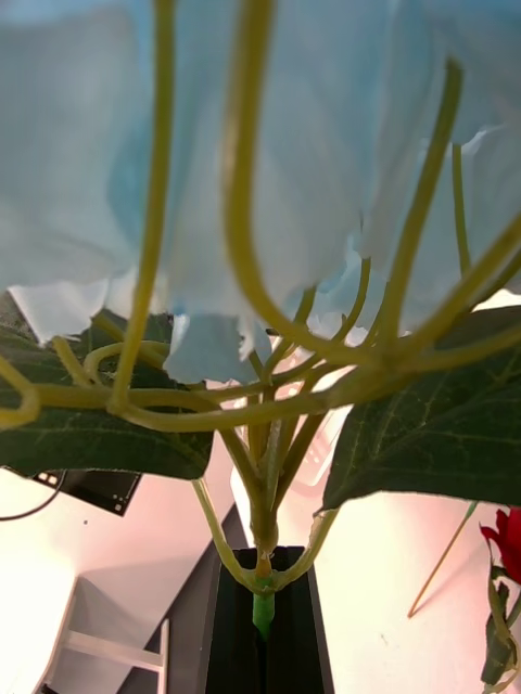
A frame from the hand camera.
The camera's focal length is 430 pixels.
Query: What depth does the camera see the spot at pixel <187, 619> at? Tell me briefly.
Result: 258 centimetres.
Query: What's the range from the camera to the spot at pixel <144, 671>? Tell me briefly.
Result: 250 centimetres.
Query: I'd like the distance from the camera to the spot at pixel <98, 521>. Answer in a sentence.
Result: The depth is 239 centimetres.
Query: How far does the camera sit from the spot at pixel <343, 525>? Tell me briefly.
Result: Approximately 57 centimetres.
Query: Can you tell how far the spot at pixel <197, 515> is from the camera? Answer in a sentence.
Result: I'd estimate 267 centimetres.
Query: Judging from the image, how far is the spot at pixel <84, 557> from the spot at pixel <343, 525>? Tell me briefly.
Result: roughly 238 centimetres
